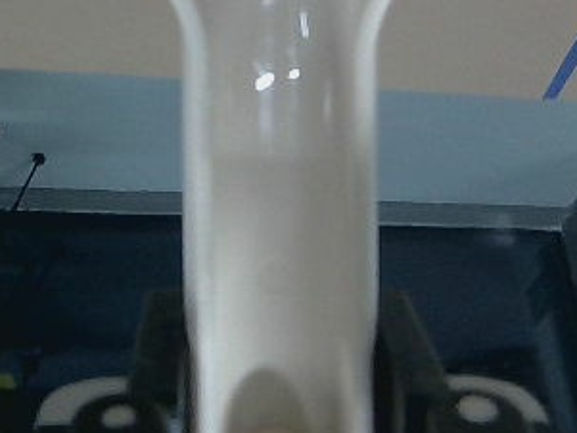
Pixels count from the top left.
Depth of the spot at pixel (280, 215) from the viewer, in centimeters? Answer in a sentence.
In camera coordinates, the spot at pixel (280, 215) has a depth of 14.1 cm.

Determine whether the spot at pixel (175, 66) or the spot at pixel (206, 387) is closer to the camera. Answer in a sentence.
Of the spot at pixel (175, 66) and the spot at pixel (206, 387), the shallower in depth is the spot at pixel (206, 387).

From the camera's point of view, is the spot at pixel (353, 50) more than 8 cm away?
Yes.

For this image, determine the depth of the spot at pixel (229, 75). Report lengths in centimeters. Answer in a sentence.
Along the camera's viewing axis, the spot at pixel (229, 75) is 14.0 cm out.

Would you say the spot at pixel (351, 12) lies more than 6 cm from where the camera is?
Yes.

